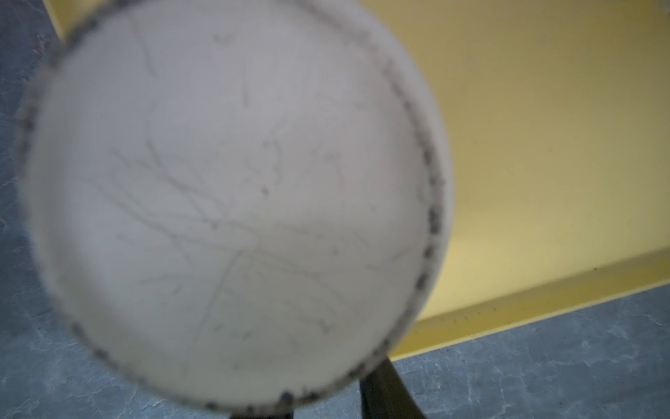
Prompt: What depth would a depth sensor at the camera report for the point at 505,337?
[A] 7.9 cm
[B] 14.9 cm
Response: B

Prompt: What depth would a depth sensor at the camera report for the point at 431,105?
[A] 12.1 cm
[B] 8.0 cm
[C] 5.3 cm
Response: A

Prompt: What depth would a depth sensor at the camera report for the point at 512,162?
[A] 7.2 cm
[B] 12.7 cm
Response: B

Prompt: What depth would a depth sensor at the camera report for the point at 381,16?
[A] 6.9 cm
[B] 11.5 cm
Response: B

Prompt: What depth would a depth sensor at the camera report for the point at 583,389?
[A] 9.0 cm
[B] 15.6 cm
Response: B

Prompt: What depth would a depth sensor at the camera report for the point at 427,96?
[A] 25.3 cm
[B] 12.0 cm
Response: B

